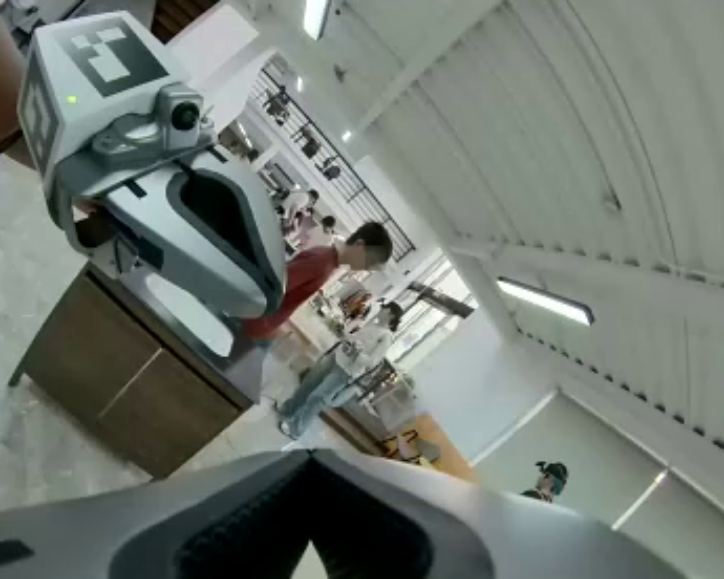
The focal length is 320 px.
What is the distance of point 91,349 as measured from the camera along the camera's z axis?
880mm

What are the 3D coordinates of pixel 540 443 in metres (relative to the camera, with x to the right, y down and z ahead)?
(2.225, 1.843, 3.454)

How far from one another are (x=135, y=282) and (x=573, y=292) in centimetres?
341.1

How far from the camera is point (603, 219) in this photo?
1927 mm

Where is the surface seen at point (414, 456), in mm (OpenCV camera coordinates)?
(737, 2194, 3907)

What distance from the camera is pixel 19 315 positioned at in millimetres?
1025

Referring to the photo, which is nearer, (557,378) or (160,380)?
(160,380)

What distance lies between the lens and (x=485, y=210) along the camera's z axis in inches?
124.54

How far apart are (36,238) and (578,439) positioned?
5392 mm

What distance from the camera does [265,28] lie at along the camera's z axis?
9.941 ft

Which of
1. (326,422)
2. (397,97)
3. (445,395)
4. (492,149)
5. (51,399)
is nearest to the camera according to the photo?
(51,399)

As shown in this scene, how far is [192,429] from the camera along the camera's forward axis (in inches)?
41.23

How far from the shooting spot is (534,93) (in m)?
1.653

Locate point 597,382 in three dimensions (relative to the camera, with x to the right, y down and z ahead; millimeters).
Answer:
(2833, 1071, 3334)

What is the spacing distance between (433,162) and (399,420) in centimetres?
369.2

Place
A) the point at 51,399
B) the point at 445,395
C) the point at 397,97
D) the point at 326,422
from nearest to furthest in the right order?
the point at 51,399
the point at 397,97
the point at 326,422
the point at 445,395

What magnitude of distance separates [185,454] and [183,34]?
4591 mm

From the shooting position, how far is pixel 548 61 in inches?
55.28

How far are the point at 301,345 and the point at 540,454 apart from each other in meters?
3.125

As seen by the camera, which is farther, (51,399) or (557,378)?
(557,378)

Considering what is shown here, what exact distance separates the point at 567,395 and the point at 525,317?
1185mm

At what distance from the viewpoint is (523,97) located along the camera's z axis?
1.742 metres

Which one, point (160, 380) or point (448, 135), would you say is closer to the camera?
point (160, 380)
